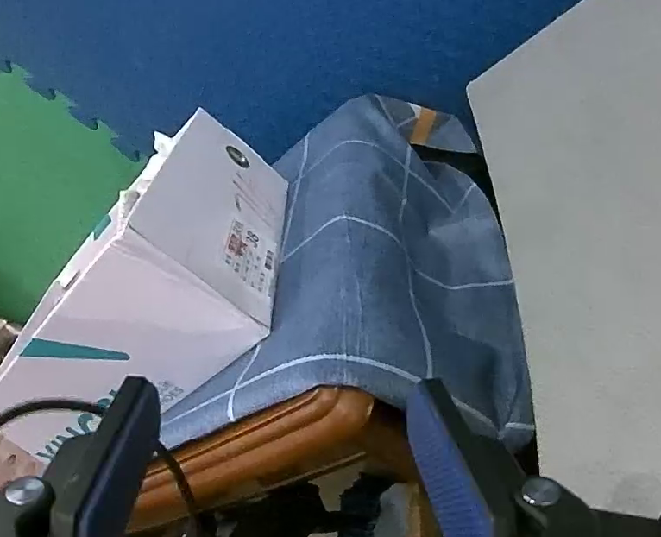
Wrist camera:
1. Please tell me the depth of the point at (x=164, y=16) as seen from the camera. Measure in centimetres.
53.5cm
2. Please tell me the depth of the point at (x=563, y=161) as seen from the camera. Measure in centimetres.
27.5cm
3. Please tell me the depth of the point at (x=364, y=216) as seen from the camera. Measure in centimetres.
37.5cm
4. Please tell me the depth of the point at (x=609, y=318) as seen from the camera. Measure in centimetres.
19.4cm
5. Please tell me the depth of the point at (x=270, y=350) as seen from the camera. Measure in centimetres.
30.8cm
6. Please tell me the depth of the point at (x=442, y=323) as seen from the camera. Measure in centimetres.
34.9cm
